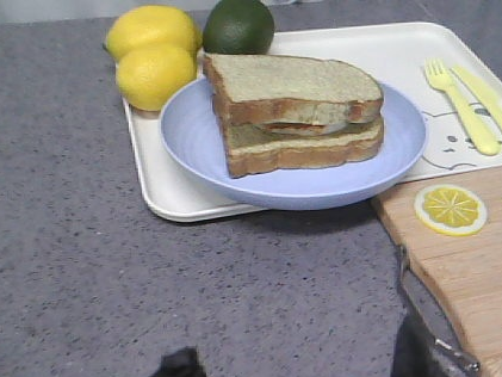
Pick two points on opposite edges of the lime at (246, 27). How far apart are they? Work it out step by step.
Real size ≈ 6.8 cm
Endpoints: (205, 27), (274, 27)
Apparent size = 274 - 205 = 69 px
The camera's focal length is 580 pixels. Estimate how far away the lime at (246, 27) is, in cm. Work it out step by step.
Distance = focal length × real size / apparent size = 580 × 6.8 / 69 = 57.2 cm
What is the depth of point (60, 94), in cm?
56.5
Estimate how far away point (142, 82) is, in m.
0.514
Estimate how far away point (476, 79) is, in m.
0.623
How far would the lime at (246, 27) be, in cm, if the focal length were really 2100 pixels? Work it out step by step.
Distance = focal length × real size / apparent size = 2100 × 6.8 / 69 = 207.0 cm
